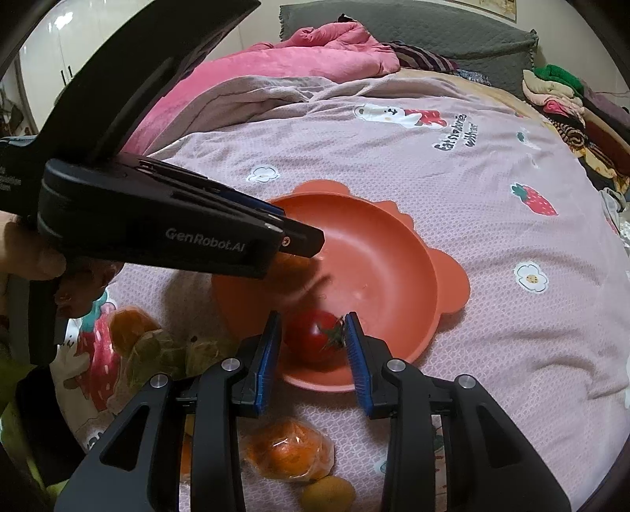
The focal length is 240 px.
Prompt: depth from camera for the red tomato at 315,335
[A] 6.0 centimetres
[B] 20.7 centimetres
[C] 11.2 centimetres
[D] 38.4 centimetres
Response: [C] 11.2 centimetres

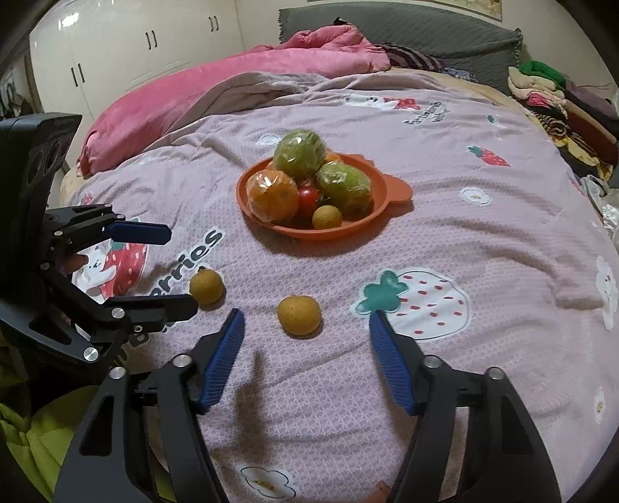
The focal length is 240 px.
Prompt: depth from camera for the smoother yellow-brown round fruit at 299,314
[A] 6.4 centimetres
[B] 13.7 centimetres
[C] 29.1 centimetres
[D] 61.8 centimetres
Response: [B] 13.7 centimetres

